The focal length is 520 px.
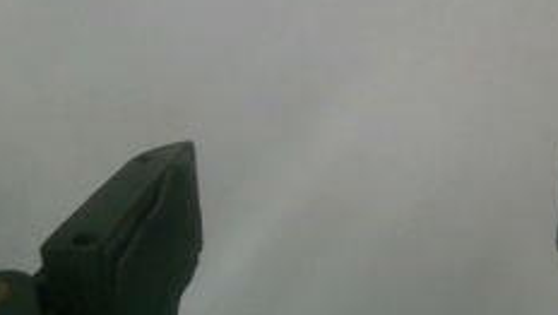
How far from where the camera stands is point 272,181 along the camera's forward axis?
0.620 feet

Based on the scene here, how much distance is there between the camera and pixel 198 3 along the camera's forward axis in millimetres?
202

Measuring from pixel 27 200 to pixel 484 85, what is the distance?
17.2cm

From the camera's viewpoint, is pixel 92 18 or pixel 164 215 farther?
pixel 92 18

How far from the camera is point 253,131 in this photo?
0.193 m

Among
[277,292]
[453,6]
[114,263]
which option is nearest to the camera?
[114,263]

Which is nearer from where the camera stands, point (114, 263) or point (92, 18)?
point (114, 263)

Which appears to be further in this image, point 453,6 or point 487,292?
point 453,6

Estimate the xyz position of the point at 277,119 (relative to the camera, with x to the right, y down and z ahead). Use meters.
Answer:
(0.000, -0.014, 0.194)

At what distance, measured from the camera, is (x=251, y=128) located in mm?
193

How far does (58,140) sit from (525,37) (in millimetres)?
184

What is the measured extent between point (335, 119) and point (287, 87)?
0.071ft

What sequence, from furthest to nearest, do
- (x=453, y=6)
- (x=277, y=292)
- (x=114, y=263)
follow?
(x=453, y=6) → (x=277, y=292) → (x=114, y=263)

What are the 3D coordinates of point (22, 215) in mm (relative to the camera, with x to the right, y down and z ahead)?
(-84, 19, 183)

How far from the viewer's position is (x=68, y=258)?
0.067 metres

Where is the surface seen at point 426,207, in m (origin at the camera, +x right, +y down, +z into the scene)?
(0.055, 0.019, 0.190)

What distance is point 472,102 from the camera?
19.9 cm

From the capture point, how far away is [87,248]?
0.220ft

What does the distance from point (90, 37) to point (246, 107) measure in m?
0.062

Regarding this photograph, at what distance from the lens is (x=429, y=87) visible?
0.200 metres

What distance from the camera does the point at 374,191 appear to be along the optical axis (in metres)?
0.190

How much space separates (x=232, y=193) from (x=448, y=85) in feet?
0.308
